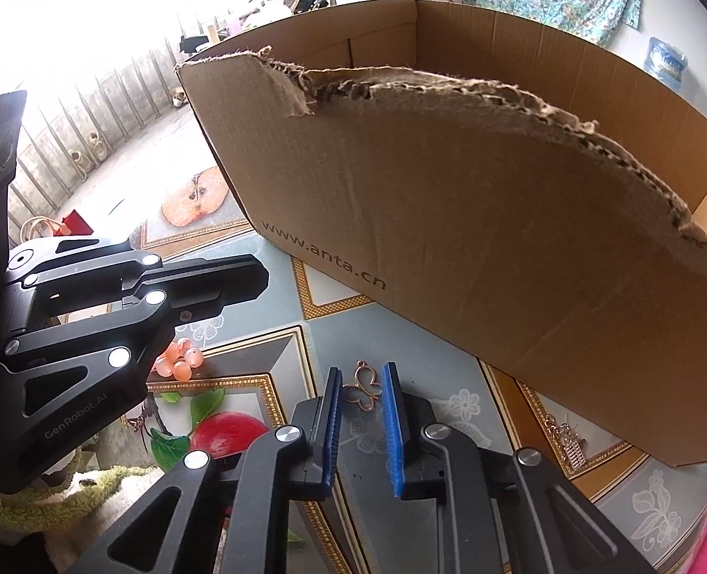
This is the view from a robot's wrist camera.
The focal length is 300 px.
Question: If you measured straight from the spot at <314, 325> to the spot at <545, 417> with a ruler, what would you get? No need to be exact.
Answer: 12cm

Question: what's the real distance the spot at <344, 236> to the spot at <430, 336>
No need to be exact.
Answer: 6cm

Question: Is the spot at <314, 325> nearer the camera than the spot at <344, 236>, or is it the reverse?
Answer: the spot at <344, 236>

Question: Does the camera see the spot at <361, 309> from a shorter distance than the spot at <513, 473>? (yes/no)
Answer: no

